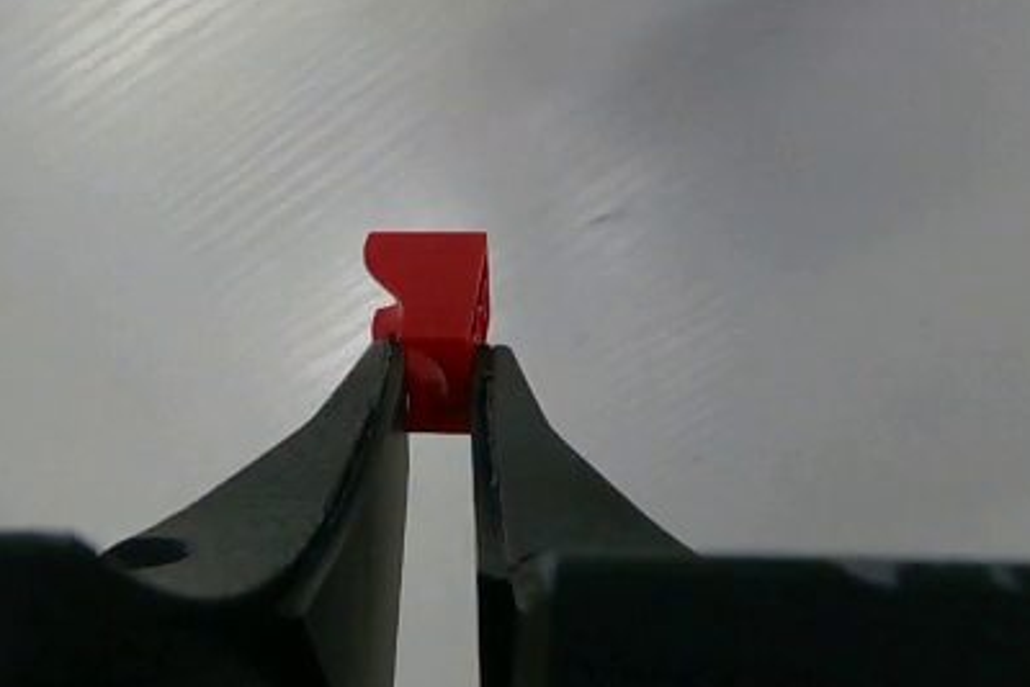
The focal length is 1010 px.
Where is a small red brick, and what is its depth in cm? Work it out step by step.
Position in the image: (433, 292)
Edge pixels: (374, 331), (485, 331)
Span in pixels = 485 - 374 = 111 px
Actual span: about 1.6 cm
Distance = focal length * actual span / span in pixels = 1010 * 1.6 / 111 = 14.6 cm
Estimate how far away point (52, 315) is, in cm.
26.6
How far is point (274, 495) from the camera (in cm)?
8.8
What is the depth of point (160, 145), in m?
0.25
